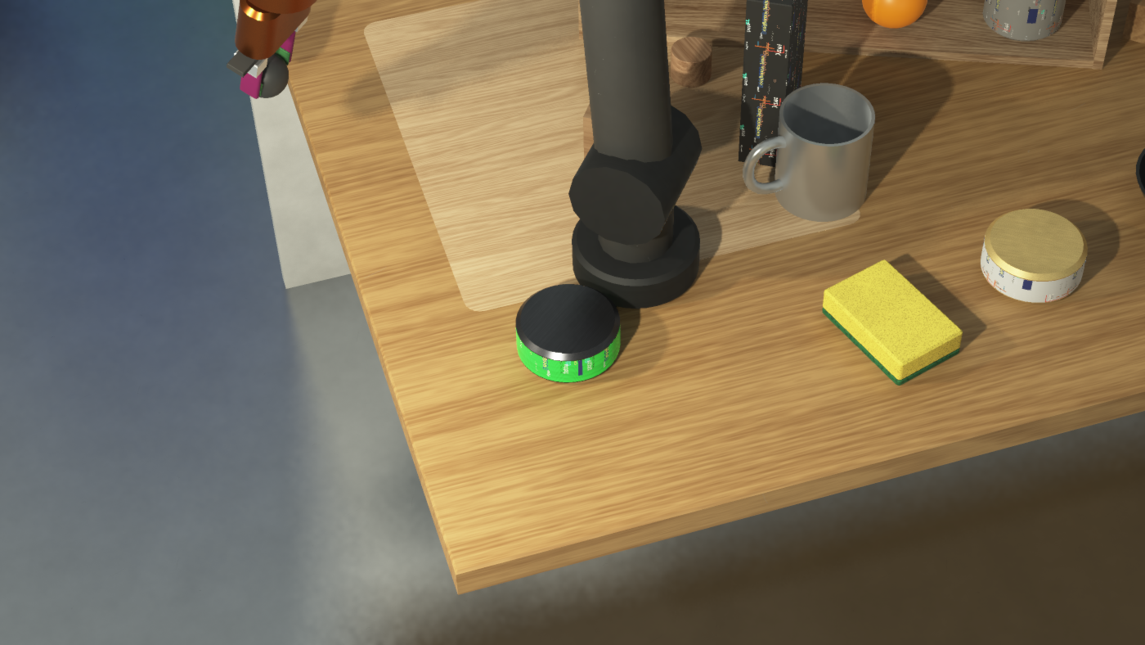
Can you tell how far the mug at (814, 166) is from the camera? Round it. Close to 1.7 m.
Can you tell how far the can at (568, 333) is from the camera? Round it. Close to 1.6 m.
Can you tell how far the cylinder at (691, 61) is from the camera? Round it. Close to 1.9 m.
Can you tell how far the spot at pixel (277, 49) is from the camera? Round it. Close to 1.7 m.
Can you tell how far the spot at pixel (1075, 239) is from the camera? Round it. Close to 1.7 m.
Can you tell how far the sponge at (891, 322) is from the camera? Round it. Close to 1.6 m.
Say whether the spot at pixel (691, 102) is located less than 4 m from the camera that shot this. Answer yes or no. Yes.
